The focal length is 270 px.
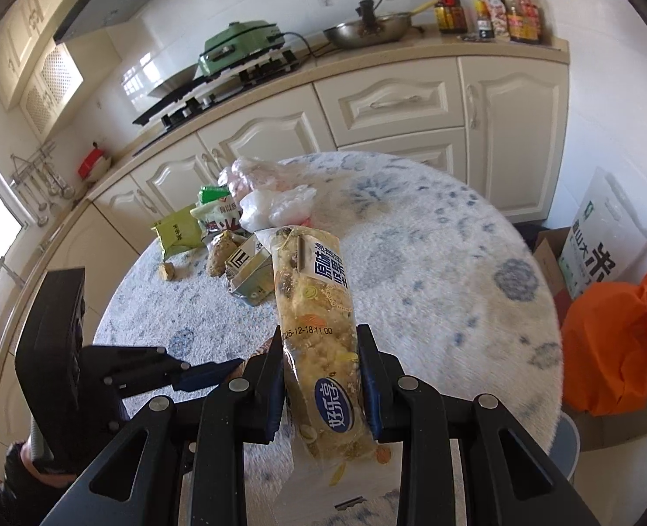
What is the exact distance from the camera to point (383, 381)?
0.269 feet

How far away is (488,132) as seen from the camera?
635 millimetres

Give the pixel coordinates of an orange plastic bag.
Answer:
(614, 344)

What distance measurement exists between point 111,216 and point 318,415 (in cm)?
144.8

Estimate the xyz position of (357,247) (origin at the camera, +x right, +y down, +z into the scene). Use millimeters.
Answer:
(31, -14, 242)

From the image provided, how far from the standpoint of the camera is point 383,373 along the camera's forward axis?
86 millimetres

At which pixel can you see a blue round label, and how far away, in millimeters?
(333, 405), 87 millimeters

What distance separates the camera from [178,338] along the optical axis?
0.243 m

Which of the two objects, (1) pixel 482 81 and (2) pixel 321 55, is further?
(2) pixel 321 55

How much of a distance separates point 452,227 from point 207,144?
0.806 m

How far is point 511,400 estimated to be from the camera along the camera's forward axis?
0.119 metres

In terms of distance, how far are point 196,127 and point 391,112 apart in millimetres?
588

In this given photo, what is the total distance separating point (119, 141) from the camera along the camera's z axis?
1260 millimetres

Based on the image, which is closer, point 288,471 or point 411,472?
point 411,472

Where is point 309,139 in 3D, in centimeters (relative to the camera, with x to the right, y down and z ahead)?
(-4.1, -36.4, 73.7)

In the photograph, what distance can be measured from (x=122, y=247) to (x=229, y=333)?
1.329m

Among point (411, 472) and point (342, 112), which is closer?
point (411, 472)

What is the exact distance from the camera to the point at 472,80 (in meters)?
0.523

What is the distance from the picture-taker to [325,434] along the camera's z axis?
0.082 metres
